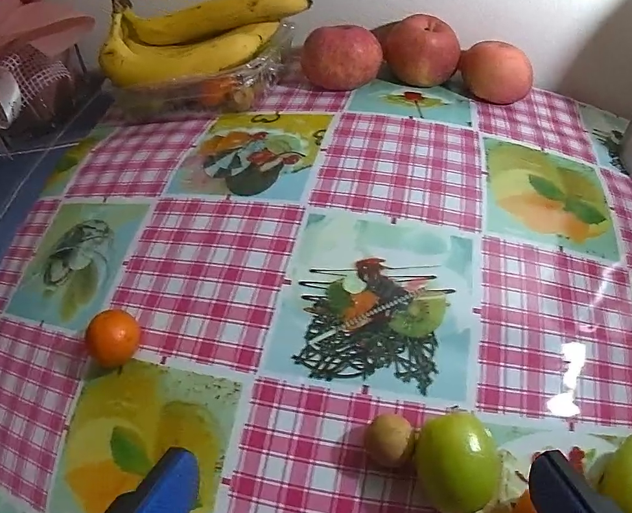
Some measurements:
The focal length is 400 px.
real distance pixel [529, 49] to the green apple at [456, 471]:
428 mm
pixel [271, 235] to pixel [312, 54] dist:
198 mm
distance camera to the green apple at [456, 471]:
144 mm
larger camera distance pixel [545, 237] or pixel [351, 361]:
pixel [545, 237]
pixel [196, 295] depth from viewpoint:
250 mm
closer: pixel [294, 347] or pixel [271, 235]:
pixel [294, 347]
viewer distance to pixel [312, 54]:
350 mm
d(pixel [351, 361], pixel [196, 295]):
109 mm
